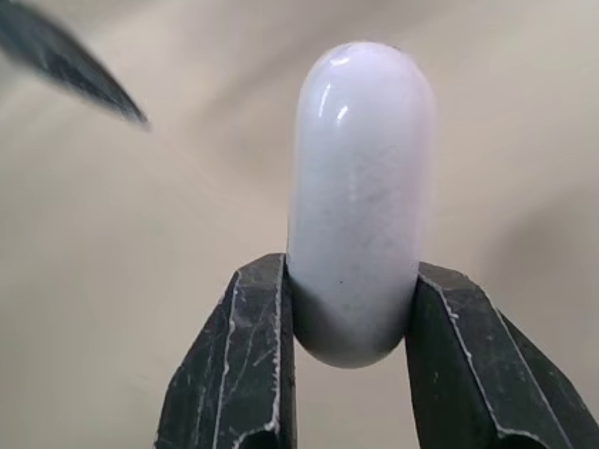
In this picture, how far from the camera is the spot at pixel (481, 304) in centimeters? Digits only.
=> 7.6
Looking at this photo, what's the depth of the spot at pixel (401, 286) in centimeters? Digits only.
=> 8.3
How far is it from the spot at pixel (175, 152) over to the spot at pixel (113, 91) in centimeters? Digits only.
=> 6.8
If I'm looking through this camera, how far away is the spot at pixel (113, 91) in centimeters? Digits only.
=> 16.4
